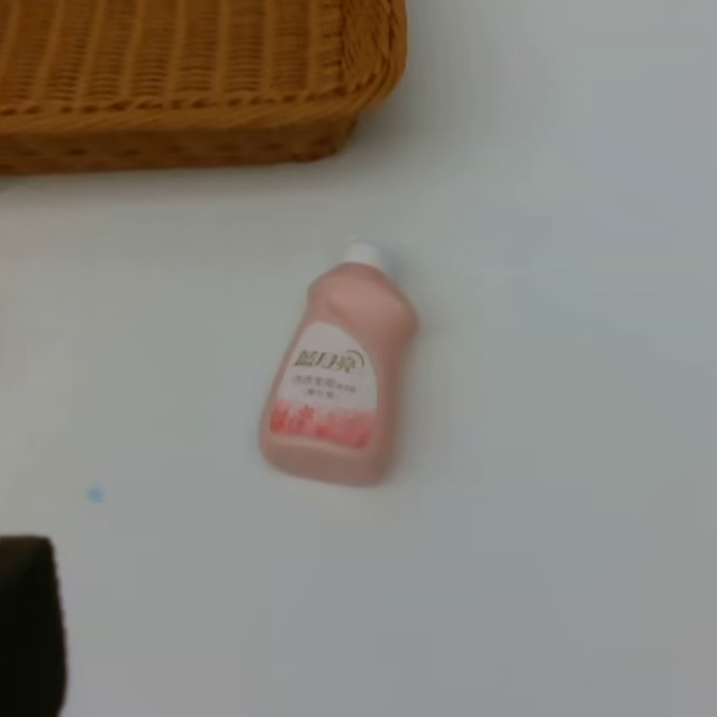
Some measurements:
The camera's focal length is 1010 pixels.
What lateral offset separates the pink bottle near (330, 416) from the gripper's fingertips? Use millimetres. Just the number. Count right as positive. -21
Along the tool's pointing axis, how far past the tip is the pink bottle near (330, 416)? Use millimetres. Just the number. 253
